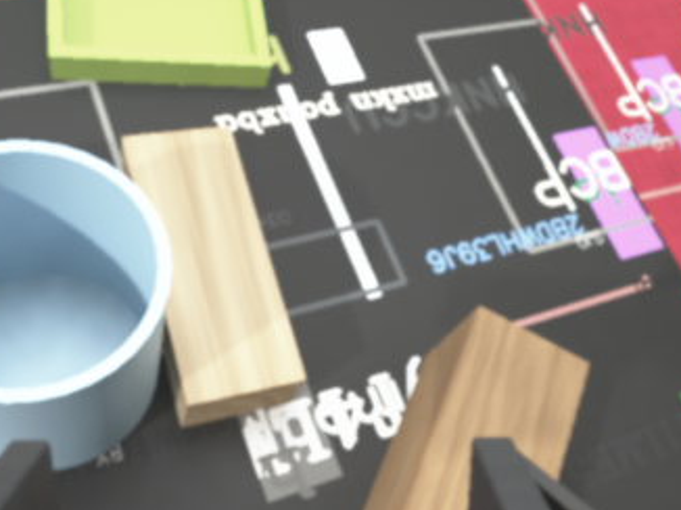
Between the surface at (153, 216) and the block at (214, 279), the one that lies farther from the camera is the block at (214, 279).
From the lens, the mug at (15, 291) is about 9.8 in away.
The camera sees the surface at (619, 224) at a depth of 13.6 in.
Of the surface at (341, 111) and the surface at (656, 105), the one nearer the lens is the surface at (341, 111).
distance from the block at (214, 279) to the surface at (395, 61) is roughly 6.4 in
